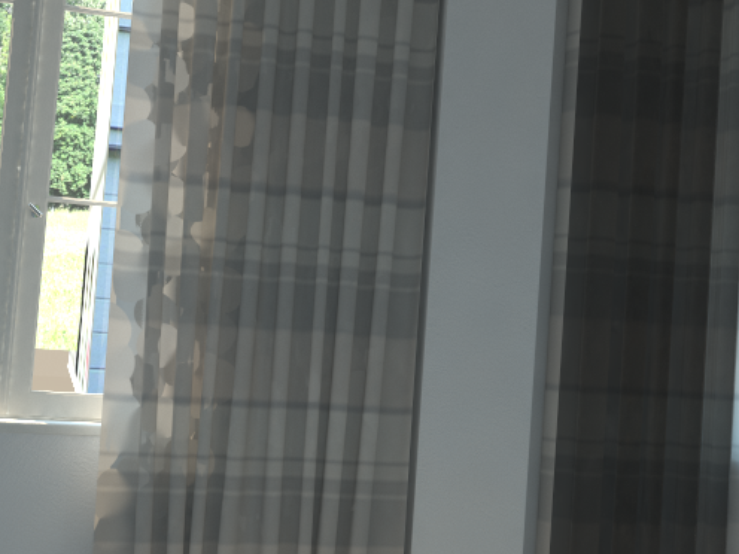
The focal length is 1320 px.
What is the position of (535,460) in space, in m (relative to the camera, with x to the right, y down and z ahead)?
(0.56, 0.61, 4.40)

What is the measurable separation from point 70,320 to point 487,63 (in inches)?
61.3

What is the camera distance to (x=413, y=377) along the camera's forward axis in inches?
165

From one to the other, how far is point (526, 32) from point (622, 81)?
14.4 inches

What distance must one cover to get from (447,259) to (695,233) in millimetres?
886

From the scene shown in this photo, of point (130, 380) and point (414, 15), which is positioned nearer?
point (130, 380)

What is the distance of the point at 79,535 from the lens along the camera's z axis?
13.3ft

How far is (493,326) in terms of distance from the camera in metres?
4.25

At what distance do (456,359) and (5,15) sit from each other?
69.8 inches

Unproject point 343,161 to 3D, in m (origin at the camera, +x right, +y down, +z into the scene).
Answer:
(-0.08, -0.37, 4.23)

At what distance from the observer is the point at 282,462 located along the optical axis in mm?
4100

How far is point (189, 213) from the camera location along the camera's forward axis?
4057mm

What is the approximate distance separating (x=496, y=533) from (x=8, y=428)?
1.54 meters

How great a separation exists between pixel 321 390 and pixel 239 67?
3.41 ft

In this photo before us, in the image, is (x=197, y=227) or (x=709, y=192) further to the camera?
(x=709, y=192)

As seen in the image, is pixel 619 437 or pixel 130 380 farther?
pixel 619 437

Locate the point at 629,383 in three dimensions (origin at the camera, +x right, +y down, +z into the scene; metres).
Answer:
(0.86, 0.35, 4.34)

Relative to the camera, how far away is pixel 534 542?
4.39 metres

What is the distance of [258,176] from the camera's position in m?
4.12

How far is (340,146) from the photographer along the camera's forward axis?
13.9 feet

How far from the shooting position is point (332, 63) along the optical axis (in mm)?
4182
